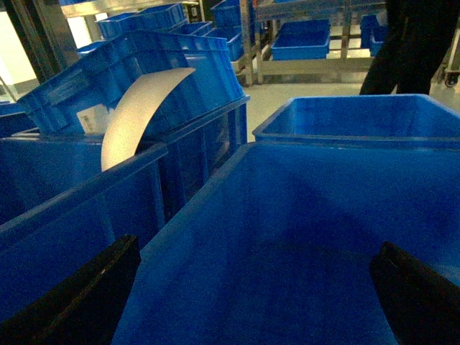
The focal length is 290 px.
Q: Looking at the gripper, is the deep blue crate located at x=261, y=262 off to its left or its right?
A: right
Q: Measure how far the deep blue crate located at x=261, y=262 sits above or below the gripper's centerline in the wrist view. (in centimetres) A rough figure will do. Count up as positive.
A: -25
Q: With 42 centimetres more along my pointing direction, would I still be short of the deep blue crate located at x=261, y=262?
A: No
